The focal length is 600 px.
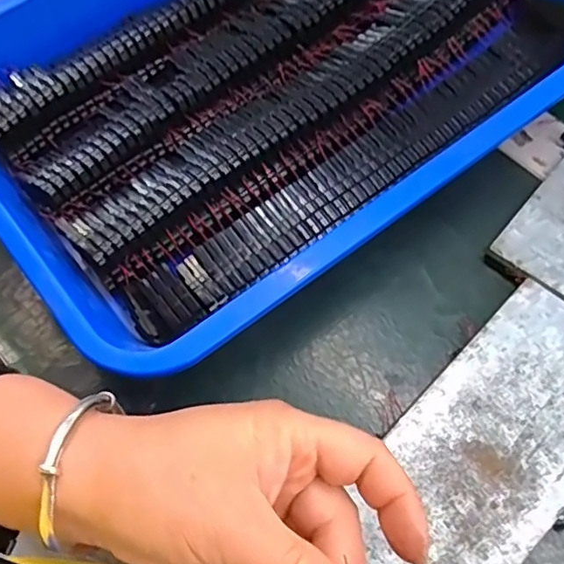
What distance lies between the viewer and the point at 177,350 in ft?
0.899

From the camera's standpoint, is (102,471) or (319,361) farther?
(319,361)

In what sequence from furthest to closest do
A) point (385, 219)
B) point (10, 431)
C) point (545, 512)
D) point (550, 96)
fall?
point (550, 96)
point (385, 219)
point (545, 512)
point (10, 431)

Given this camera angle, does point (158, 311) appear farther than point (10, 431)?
Yes

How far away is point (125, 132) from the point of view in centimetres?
34.9

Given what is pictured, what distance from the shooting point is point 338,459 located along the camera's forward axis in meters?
0.207

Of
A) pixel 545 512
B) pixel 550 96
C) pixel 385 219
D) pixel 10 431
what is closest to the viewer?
pixel 10 431

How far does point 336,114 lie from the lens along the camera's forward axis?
14.23 inches

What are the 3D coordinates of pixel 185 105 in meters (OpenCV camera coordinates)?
(-0.056, -0.098, 0.362)

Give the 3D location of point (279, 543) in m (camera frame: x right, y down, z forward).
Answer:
(-0.001, 0.085, 0.185)

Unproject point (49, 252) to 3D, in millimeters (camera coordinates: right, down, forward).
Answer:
(-123, -14, 321)

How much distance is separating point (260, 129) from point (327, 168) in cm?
4.3

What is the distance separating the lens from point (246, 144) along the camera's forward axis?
0.346m

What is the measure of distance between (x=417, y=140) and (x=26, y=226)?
22.2cm

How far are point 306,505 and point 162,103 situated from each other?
0.246 metres

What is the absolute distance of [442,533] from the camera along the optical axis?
0.257 m

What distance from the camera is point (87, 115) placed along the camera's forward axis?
380 millimetres

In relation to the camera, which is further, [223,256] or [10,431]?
[223,256]

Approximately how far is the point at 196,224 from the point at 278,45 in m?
0.122

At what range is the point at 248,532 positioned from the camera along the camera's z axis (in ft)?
0.601

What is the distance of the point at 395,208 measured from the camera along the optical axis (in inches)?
12.05

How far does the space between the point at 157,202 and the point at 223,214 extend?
37 millimetres

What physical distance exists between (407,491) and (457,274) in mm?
159
